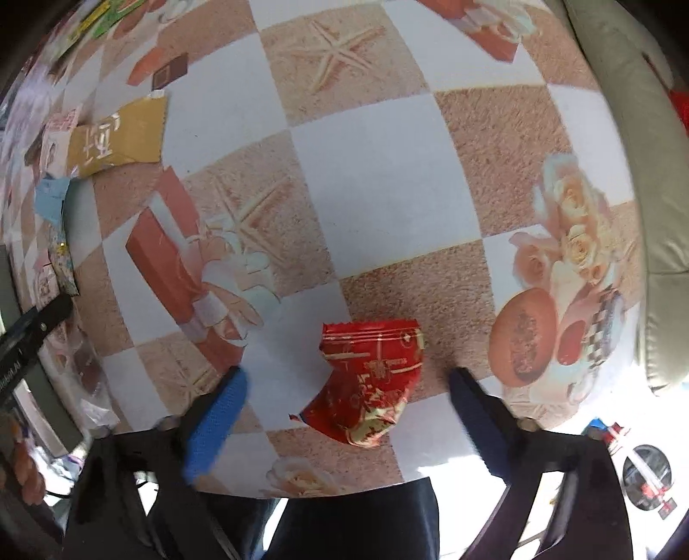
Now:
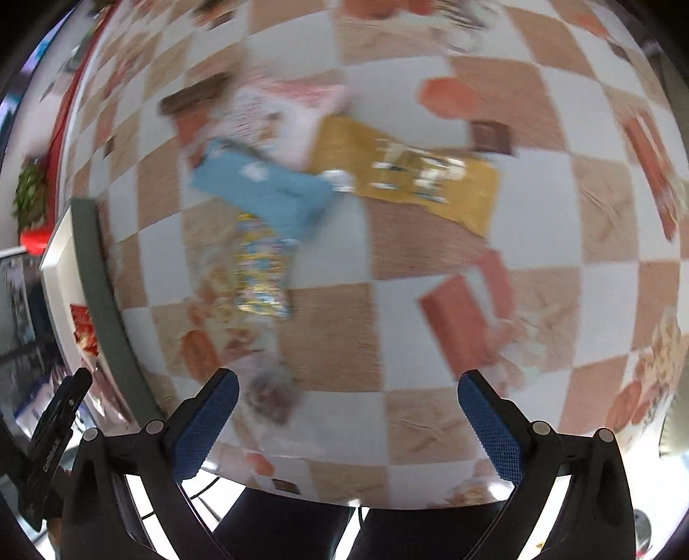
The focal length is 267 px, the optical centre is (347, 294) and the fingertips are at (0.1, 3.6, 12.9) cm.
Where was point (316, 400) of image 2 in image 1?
[109, 365]
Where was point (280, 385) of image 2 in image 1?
[91, 356]
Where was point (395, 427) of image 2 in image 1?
[161, 387]
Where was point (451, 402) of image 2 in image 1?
[187, 351]
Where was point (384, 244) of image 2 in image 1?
[101, 208]
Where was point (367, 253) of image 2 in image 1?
[96, 221]
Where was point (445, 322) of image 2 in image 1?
[147, 258]
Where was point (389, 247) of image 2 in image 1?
[104, 208]
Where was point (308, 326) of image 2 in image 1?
[86, 296]
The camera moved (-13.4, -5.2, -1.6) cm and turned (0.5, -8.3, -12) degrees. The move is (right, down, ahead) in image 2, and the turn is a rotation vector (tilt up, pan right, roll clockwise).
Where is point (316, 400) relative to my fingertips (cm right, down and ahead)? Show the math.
Match in image 1: (109, 365)
Lens distortion: too large to triangulate
Estimated depth: about 16.6 cm
Right of the camera: about -2.0 cm
Down from the camera: about 7.0 cm
From the fingertips = (right, down, depth) - fingertips = (-2.0, 7.0, 16.6) - (0.1, 3.6, 12.9) = (-2.1, 3.4, 3.7) cm
Is that point where the fingertips would close? no
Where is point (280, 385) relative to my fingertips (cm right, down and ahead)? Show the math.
Match in image 1: (91, 356)
Lens distortion: too large to triangulate
Estimated depth: about 17.0 cm
Right of the camera: about -4.5 cm
Down from the camera: about 6.2 cm
From the fingertips = (right, down, depth) - fingertips = (-4.5, 6.2, 17.0) - (0.1, 3.6, 12.9) = (-4.6, 2.6, 4.1) cm
Is that point where the fingertips would close? no
